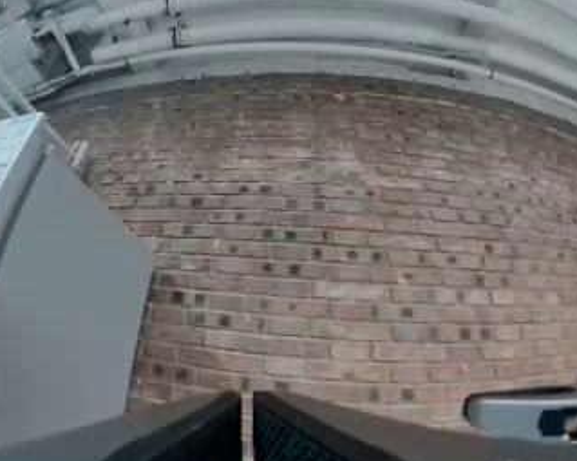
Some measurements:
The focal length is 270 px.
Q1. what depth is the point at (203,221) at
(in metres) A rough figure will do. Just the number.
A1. 0.93

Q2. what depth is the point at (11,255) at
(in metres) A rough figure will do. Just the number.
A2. 0.28

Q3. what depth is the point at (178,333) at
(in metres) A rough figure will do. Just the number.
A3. 0.75

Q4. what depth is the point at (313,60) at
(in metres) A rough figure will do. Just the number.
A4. 1.34

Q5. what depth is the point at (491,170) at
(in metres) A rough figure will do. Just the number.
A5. 1.07

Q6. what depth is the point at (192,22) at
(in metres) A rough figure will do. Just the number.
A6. 1.08

